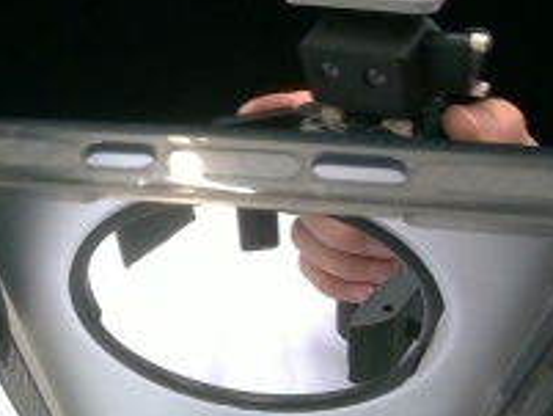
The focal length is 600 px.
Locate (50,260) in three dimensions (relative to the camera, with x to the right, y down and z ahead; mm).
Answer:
(-26, 6, 67)

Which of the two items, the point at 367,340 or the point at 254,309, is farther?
the point at 254,309

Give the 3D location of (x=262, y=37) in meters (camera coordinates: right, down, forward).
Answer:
(-0.027, -0.290, 1.030)

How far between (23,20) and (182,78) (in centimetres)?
31.9

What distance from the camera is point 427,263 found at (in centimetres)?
6.6

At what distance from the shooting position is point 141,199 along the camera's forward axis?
62mm

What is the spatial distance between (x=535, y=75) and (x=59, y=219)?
1.040m

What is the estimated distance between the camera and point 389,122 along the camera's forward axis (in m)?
0.241

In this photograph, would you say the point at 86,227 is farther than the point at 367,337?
No

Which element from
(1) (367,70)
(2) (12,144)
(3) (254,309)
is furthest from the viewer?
(3) (254,309)

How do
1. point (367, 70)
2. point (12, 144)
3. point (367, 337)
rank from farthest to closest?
point (367, 70) > point (367, 337) > point (12, 144)

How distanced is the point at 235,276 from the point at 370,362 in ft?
0.814

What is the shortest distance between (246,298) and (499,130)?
20.1cm

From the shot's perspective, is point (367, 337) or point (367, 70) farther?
point (367, 70)

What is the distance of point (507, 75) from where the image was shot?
100.1 centimetres

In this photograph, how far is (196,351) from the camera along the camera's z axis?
33.4 centimetres

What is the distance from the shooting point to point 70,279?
0.227 feet

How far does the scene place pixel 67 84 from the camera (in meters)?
1.092

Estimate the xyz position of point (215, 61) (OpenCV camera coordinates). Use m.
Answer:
(-0.109, -0.256, 1.053)

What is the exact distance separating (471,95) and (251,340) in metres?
0.186

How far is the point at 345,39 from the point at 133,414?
17.9 centimetres

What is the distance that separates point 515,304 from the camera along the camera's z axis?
0.224ft

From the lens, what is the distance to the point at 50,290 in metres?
0.070
